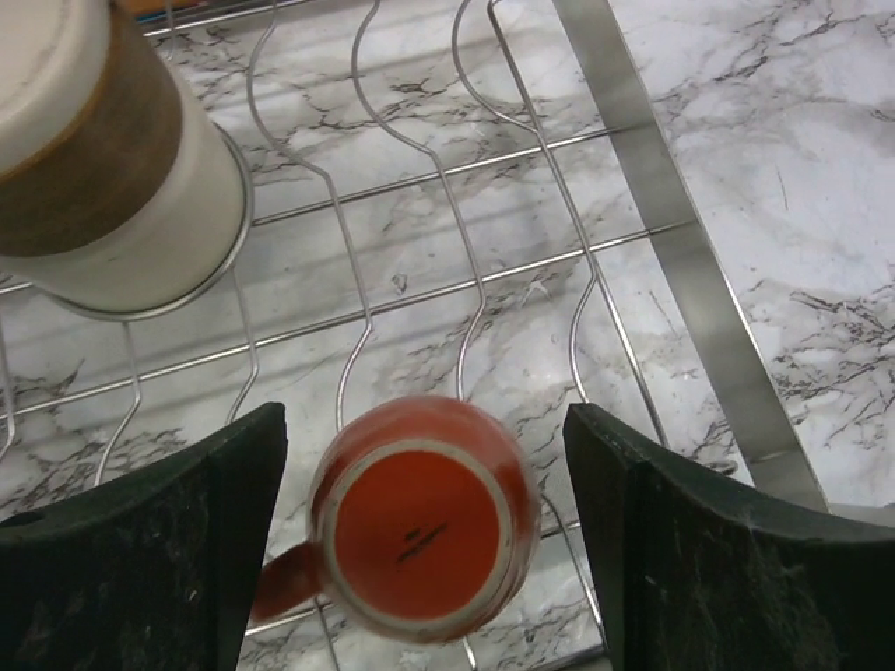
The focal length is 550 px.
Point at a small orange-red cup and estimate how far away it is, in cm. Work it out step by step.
Position in the image: (420, 520)
Edge pixels: (387, 637), (419, 395)
Apparent span = sqrt((419 - 387)**2 + (637 - 395)**2) = 244 px
Real span ~ 5.4 cm
Distance from the camera = focal length * real span / apparent span = 550 * 5.4 / 244 = 12.2 cm
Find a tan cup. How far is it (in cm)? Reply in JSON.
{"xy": [98, 168], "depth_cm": 11.5}
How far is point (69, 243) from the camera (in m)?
0.13
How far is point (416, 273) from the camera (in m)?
0.23
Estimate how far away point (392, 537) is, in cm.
11.0
